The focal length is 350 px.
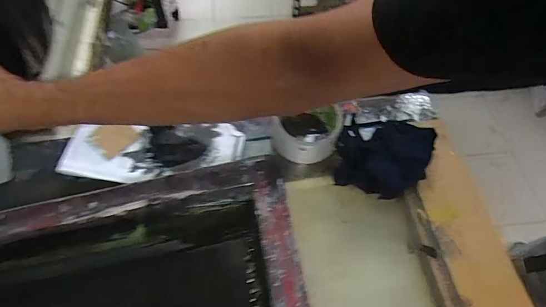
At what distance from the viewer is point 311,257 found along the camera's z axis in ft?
1.420

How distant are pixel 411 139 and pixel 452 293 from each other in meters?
0.184

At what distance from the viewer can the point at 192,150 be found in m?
0.456

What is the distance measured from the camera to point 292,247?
302 mm

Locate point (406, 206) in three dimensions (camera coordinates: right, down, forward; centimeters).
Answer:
(16.6, 6.6, 44.0)

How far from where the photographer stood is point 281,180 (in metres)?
0.333

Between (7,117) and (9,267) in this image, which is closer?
(7,117)

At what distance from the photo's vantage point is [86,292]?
1.104 ft

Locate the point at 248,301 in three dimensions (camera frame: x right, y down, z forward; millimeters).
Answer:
(-22, 132, 314)

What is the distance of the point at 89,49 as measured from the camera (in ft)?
2.055

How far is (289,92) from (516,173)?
57.75 inches

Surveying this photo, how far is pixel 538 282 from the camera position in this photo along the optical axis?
23.33 inches

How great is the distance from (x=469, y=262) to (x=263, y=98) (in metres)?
0.305

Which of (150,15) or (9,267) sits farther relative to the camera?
(150,15)

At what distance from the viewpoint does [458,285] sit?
15.47 inches

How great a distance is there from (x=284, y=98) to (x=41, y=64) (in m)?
0.424

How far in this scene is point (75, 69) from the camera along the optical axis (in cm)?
60.8

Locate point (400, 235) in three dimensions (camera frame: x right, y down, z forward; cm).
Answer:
(15.7, 10.1, 43.4)

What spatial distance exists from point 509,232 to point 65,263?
4.668 ft

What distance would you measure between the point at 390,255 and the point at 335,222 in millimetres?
76

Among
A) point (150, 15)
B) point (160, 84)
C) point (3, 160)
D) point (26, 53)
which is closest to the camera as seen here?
point (160, 84)

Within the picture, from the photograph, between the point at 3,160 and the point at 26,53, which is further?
the point at 26,53

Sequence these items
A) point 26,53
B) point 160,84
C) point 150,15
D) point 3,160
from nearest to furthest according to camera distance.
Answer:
point 160,84 → point 3,160 → point 26,53 → point 150,15
